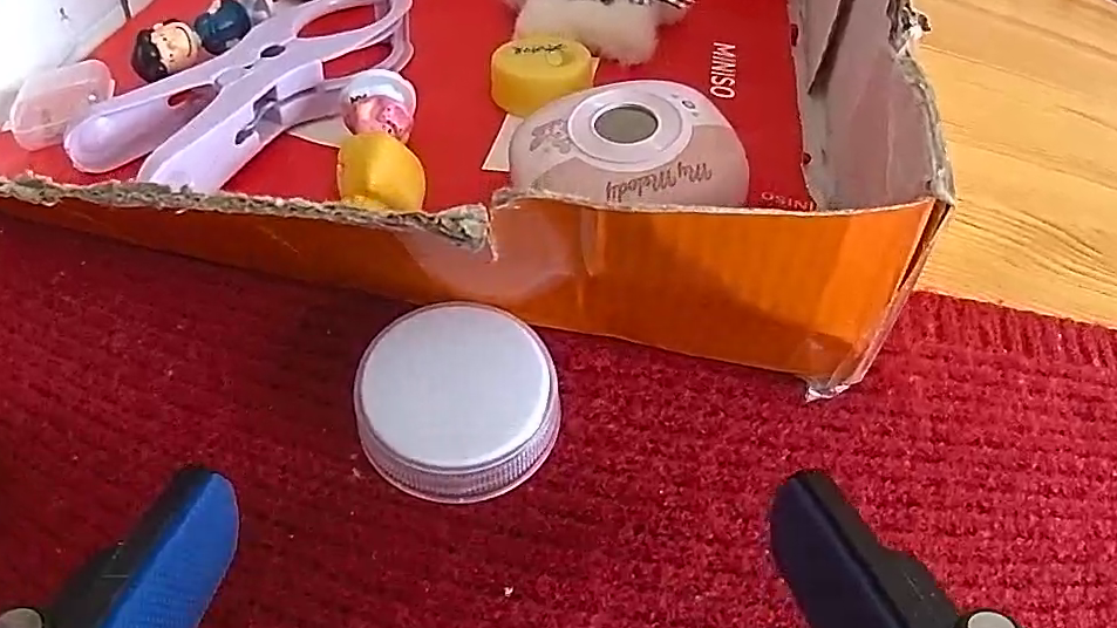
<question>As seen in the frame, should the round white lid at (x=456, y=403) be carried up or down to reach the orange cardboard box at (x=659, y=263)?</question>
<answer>up</answer>
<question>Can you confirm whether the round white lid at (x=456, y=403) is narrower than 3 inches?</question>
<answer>yes</answer>
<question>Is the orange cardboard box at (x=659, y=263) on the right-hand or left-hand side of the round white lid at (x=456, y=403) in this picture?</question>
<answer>right</answer>
